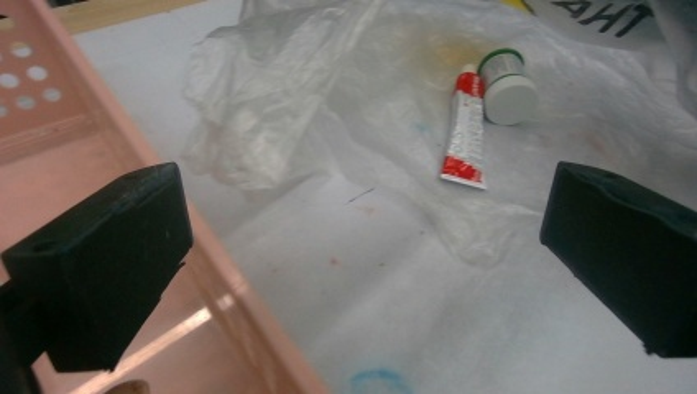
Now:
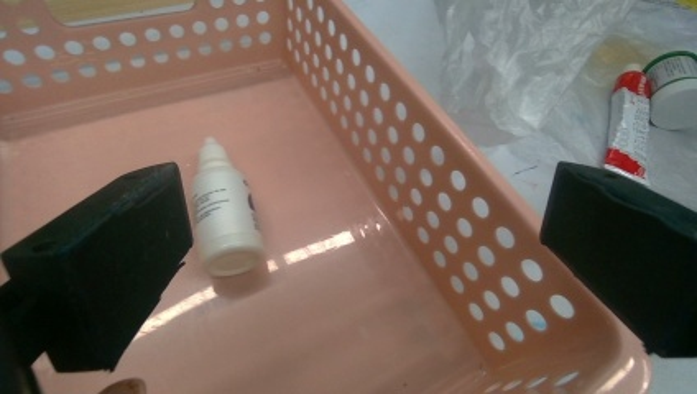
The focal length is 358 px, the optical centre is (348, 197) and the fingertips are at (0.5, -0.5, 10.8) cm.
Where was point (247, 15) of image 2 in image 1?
[13, 74]
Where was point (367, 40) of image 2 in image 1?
[101, 101]
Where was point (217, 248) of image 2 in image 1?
out of view
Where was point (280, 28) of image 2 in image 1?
[68, 81]
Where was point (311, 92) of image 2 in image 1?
[113, 150]
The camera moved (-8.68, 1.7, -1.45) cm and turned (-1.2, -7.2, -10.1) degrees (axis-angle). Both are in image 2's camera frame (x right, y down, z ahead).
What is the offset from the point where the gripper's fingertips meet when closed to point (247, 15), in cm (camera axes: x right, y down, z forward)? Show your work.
In image 1: (13, 74)
Lens distortion: small
With the camera's turn undone = (13, 74) rotated by (1.2, 7.2, 10.1) degrees = (110, 29)
Parallax in x = 110 - 247 = -137 px
Pixels from centre = 110 - 348 = -238 px
Depth = (focal length * move right - pixels from centre * move ahead) / parallax = (358 * (-8.68) - (-238) * (-1.45)) / (-137) = (-3107.44 - 345.1) / (-137) = -3452.54 / (-137) = 25.2 cm
Right of the camera ~ -7.2 cm
Down from the camera ~ -12.9 cm
From the fingertips = (right, down, depth) - fingertips = (-7.2, -12.9, 25.2) - (0.5, -0.5, 10.8) = (-7.7, -12.4, 14.4) cm
Between the fingers? no
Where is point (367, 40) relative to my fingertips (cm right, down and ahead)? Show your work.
In image 1: (101, 101)
Lens distortion: small
With the camera's turn undone = (101, 101) rotated by (1.2, 7.2, 10.1) degrees = (180, 65)
Parallax in x = 180 - 367 = -187 px
Pixels from centre = 180 - 348 = -168 px
Depth = (focal length * move right - pixels from centre * move ahead) / parallax = (358 * (-8.68) - (-168) * (-1.45)) / (-187) = (-3107.44 - 243.6) / (-187) = -3351.04 / (-187) = 17.9 cm
Right of the camera = (x - centre x) * depth / focal length = (367 - 348) * 17.9 / 358 = 0.9 cm
Down from the camera = (y - centre y) * depth / focal length = (40 - 197) * 17.9 / 358 = -7.8 cm
From the fingertips = (right, down, depth) - fingertips = (0.9, -7.8, 17.9) - (0.5, -0.5, 10.8) = (0.4, -7.3, 7.1) cm
Between the fingers? no
